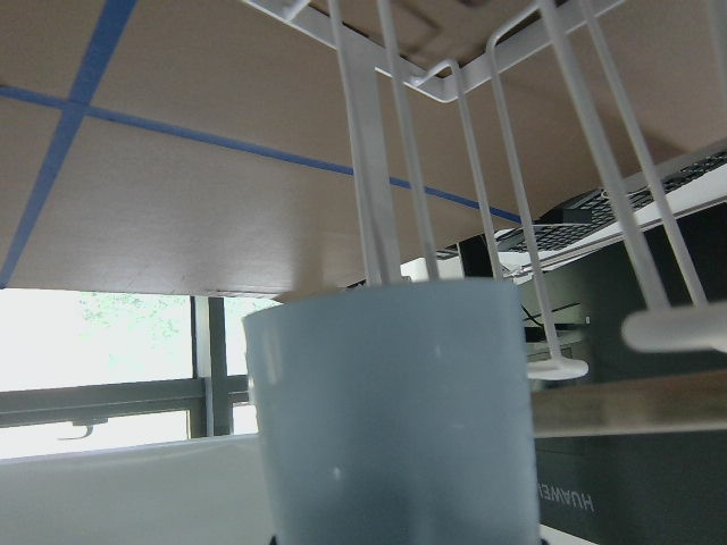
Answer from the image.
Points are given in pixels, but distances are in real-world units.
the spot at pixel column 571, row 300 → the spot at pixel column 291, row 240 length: 33.7 cm
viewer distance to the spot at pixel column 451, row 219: 49.8 cm
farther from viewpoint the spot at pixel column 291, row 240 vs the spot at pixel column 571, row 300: the spot at pixel column 571, row 300
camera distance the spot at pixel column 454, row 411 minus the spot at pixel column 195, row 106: -18.4 cm
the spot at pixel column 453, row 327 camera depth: 9.4 cm
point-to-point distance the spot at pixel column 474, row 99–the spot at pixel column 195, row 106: 15.4 cm
